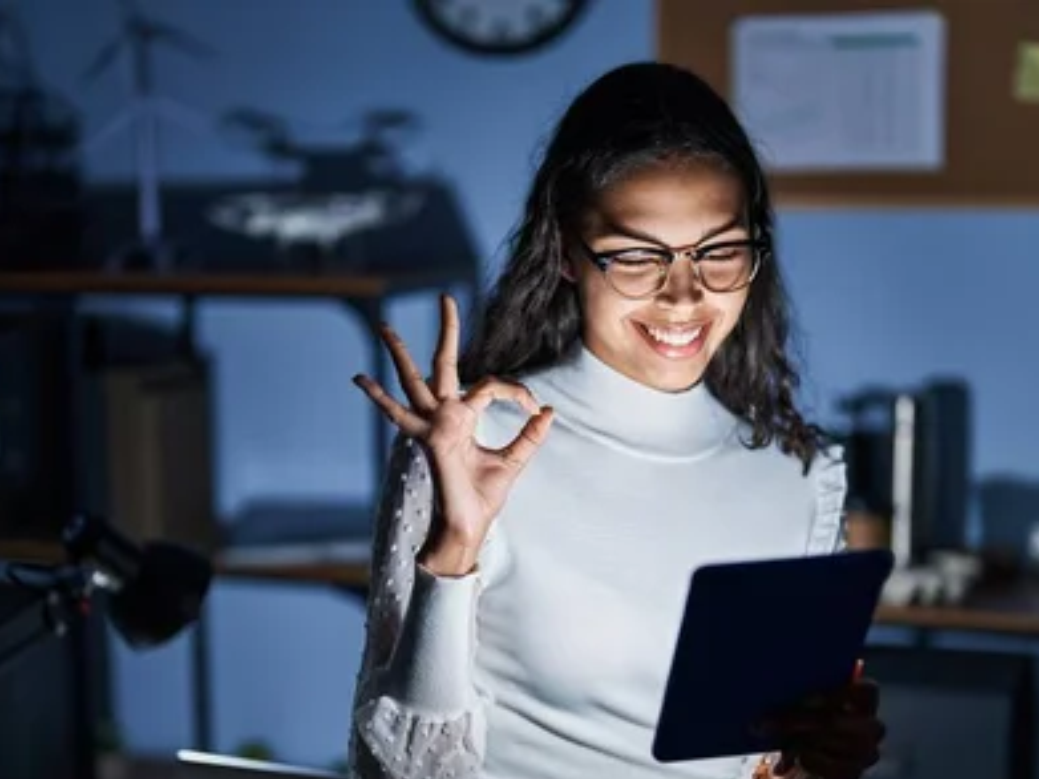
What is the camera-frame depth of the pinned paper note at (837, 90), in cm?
298.6
